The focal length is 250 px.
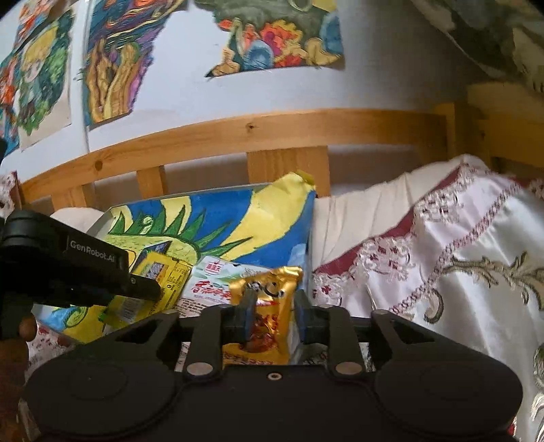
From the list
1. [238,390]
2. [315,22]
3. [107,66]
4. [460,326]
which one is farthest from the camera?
[107,66]

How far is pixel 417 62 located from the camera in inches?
12.89

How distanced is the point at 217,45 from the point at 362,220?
381 millimetres

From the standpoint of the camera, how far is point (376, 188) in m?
0.281

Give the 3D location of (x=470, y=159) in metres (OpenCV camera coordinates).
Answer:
(0.222, -0.085, 0.217)

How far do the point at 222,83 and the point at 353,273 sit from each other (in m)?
0.371

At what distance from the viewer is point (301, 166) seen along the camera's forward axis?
0.354m

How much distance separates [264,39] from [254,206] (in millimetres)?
296

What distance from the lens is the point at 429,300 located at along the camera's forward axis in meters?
0.148

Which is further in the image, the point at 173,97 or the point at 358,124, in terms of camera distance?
the point at 173,97

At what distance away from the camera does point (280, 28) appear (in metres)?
0.330

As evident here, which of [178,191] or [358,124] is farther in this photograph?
[178,191]

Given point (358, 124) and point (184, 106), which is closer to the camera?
point (358, 124)

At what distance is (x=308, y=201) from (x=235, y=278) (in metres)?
0.112

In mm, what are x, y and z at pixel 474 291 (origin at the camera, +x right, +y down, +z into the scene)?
(121, 35, 117)

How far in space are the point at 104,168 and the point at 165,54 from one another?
0.237m

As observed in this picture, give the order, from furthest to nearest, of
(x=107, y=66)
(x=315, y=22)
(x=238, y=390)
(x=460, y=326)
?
(x=107, y=66) > (x=315, y=22) > (x=460, y=326) > (x=238, y=390)

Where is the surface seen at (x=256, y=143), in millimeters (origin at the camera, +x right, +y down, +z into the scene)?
(-27, -128, 345)

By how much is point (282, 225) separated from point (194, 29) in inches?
15.55

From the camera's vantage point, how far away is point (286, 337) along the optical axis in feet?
0.542

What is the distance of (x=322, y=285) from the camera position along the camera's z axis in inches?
7.95

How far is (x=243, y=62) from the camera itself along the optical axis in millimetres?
358

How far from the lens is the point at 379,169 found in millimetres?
360
